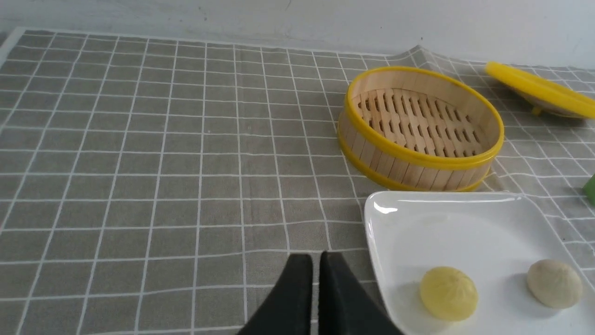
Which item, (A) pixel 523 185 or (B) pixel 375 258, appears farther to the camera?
(A) pixel 523 185

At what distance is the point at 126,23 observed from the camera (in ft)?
2.318

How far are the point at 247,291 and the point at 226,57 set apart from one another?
0.450m

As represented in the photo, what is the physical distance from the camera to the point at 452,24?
79.8cm

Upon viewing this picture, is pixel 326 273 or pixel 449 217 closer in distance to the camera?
pixel 326 273

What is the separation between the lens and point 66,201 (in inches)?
18.13

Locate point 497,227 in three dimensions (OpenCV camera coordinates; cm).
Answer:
(24.3, 6.8, 52.2)

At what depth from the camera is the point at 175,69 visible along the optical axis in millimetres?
680

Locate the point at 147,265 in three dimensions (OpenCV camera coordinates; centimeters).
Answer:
(-15.2, 9.3, 41.9)

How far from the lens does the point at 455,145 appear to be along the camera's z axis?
593 millimetres

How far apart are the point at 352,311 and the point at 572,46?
100.5cm

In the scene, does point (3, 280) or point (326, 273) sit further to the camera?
point (3, 280)

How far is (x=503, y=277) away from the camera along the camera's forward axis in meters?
0.470

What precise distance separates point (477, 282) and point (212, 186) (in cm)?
32.0

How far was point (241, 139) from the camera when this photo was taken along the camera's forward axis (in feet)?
1.900

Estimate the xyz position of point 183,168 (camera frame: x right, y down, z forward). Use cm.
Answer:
(-14.5, -0.5, 52.2)

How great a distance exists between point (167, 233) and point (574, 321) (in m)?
0.440

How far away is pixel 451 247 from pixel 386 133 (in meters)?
0.185

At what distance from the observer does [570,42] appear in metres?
0.865

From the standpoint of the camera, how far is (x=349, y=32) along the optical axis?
0.774 m

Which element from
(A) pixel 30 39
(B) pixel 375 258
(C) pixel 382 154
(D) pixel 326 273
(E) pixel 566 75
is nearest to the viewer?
(D) pixel 326 273

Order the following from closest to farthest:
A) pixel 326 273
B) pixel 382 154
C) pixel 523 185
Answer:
1. pixel 326 273
2. pixel 382 154
3. pixel 523 185

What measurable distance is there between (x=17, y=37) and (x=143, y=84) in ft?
0.776
